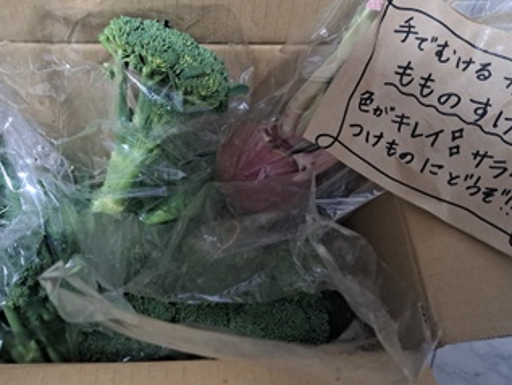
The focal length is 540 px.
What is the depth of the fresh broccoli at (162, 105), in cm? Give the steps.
Opposite edges: (164, 20), (162, 224)
True size ≈ 14.4 cm
Size in pixels = √((164 − 162)² + (224 − 20)²) = 204 px
Distance from the camera = focal length × true size ÷ size in pixels = 540 × 14.4 ÷ 204 = 38.1 cm
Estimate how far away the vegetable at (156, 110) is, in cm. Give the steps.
Opposite edges: (156, 19), (156, 225)
True size ≈ 14.6 cm
Size in pixels = 225 − 19 = 206 px
Distance from the camera = focal length × true size ÷ size in pixels = 540 × 14.6 ÷ 206 = 38.3 cm
